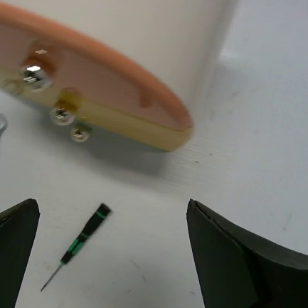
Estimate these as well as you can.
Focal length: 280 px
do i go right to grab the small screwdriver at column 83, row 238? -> no
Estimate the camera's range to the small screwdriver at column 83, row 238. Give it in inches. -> 14.8in or so.
